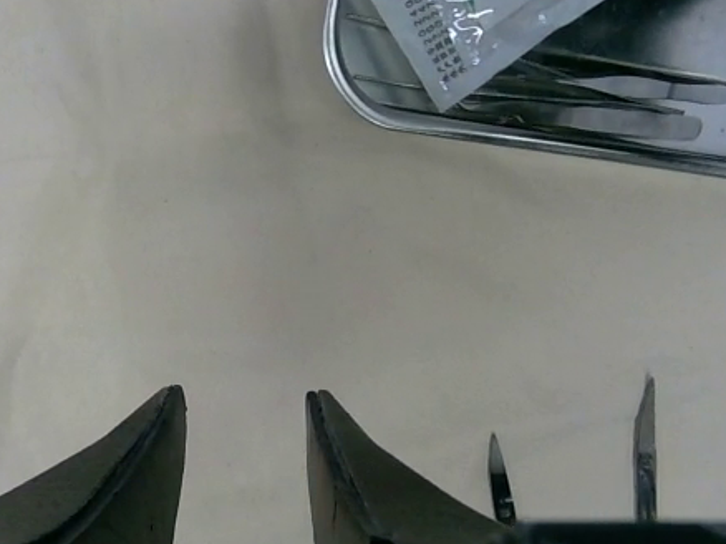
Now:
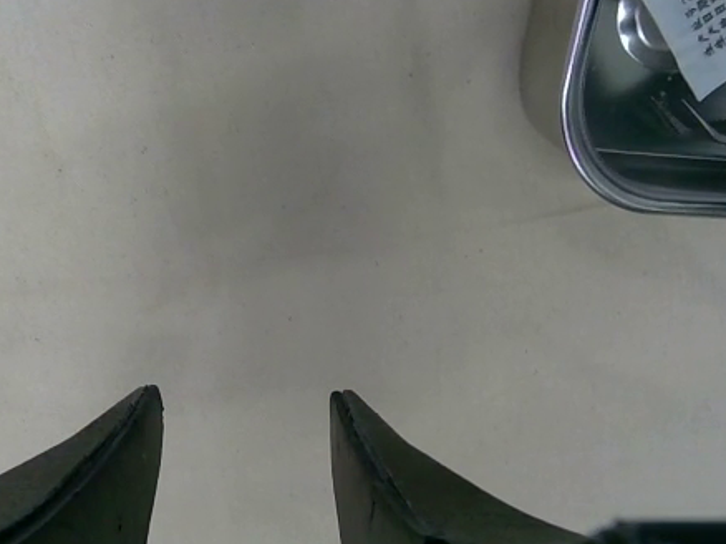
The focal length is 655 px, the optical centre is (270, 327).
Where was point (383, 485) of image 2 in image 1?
on the gripper
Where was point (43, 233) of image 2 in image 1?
out of view
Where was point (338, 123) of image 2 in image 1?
[198, 34]
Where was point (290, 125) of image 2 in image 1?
[160, 35]
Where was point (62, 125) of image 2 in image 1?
out of view
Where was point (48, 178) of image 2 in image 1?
out of view
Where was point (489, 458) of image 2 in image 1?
[340, 331]
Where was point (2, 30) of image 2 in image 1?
out of view
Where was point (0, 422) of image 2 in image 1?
out of view
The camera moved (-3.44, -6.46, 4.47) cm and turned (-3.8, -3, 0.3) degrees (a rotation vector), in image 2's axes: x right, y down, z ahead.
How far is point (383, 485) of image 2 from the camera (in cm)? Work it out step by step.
In image 1: it moves with the camera, so can't triangulate
Depth by eye ≈ 8.9 cm
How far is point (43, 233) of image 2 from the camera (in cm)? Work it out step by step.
In image 1: out of view, so can't triangulate
Depth by eye ≈ 19.7 cm
